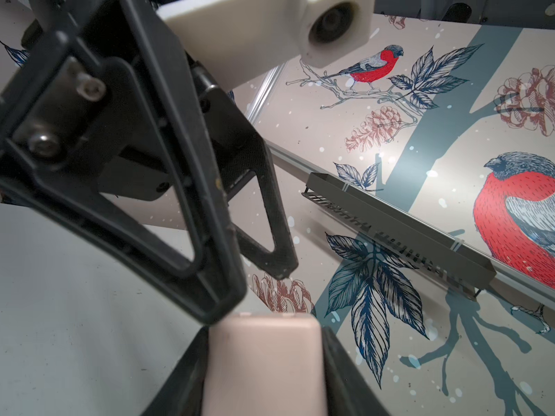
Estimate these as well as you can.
- closest to lens, the point at (415,274) or the point at (82,221): point at (82,221)
- closest to lens, the point at (533,329) or the point at (312,88): point at (533,329)
- closest to lens, the point at (379,249) or the point at (256,143): point at (256,143)
- the point at (381,40) depth (from camera) (cm): 76.4
- distance between the point at (381,40) and the point at (415,274) (cm): 68.1
